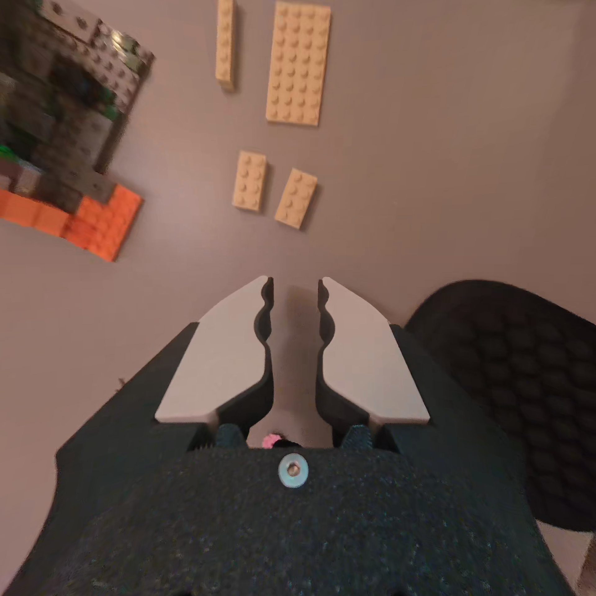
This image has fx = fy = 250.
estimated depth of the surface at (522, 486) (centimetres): 15.6
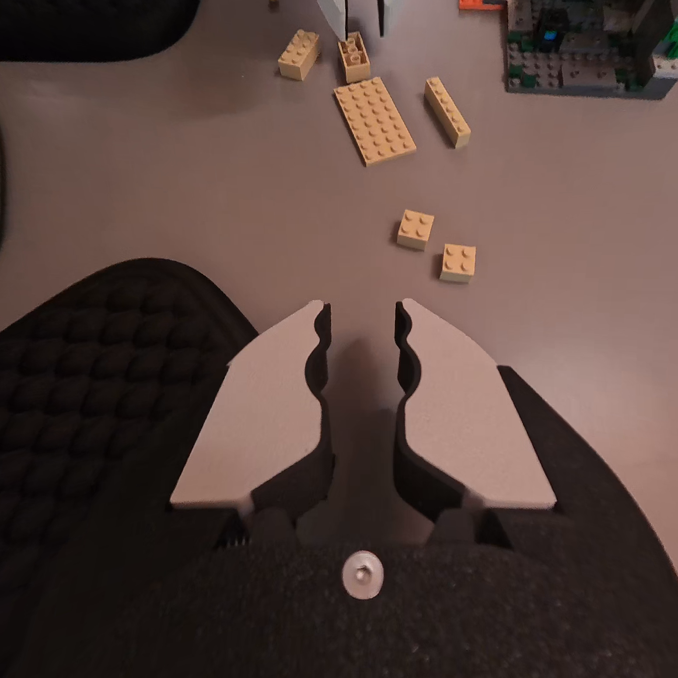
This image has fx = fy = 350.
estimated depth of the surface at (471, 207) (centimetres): 19.3
